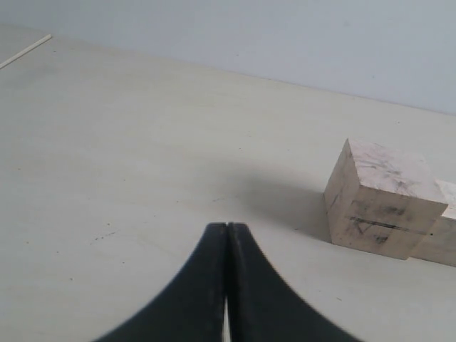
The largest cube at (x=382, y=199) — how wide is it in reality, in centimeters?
About 10.8 centimeters.

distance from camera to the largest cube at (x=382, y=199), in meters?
About 0.304 meters.

